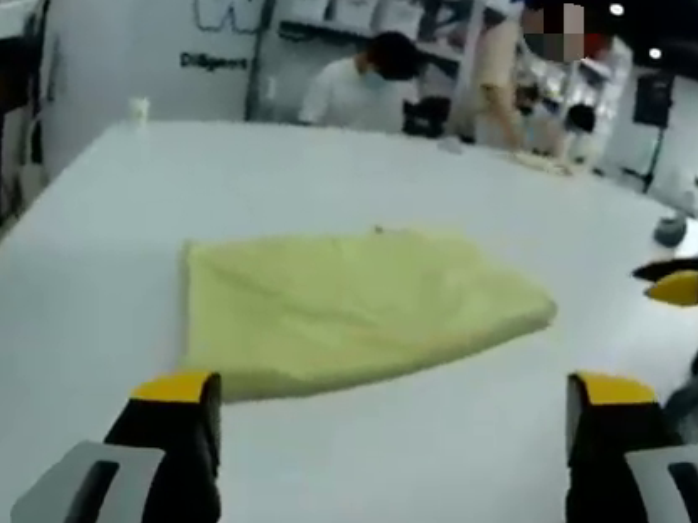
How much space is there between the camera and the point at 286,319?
30.7cm

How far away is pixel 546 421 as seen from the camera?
0.777 ft

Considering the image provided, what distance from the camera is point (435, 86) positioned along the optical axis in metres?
3.017

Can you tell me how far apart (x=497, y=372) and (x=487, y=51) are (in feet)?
5.696

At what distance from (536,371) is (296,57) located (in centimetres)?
278.9

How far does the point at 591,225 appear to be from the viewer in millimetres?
723

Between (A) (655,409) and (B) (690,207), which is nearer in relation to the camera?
(A) (655,409)

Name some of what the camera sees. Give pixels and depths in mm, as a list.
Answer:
- pale yellow garment [353, 307]: 338 mm
- white table [353, 173]: 729 mm

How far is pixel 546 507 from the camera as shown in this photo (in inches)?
6.67

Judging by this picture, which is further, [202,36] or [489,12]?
[489,12]

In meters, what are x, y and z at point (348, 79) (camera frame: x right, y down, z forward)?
(-0.019, -0.762, 1.372)

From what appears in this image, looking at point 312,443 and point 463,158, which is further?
point 463,158

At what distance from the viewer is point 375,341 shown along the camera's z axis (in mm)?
303

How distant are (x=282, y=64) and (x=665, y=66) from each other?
17.054 feet

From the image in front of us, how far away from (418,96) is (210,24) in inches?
72.50

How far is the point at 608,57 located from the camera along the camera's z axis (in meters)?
3.245

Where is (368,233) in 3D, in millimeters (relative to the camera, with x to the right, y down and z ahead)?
(26, -38, 485)

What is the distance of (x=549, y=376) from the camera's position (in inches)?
11.16
